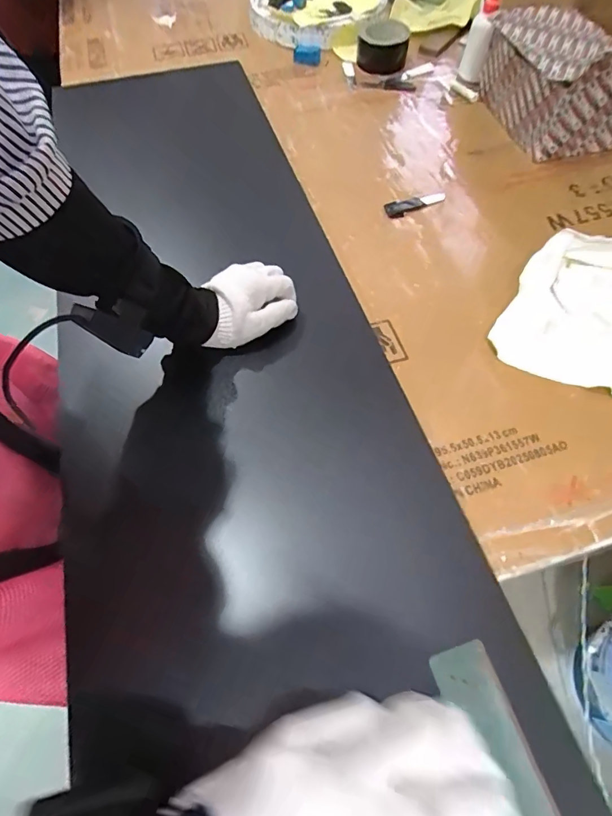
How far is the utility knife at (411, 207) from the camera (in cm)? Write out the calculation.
Opposite edges: (385, 212), (445, 197)
Actual span across the view ≈ 8.8 cm
Span in the image = √((445 − 385)² + (212 − 197)²) = 62 px
Focal length ≈ 430 px
Depth = focal length × actual span / span in the image = 430 × 8.8 / 62 = 61.0 cm
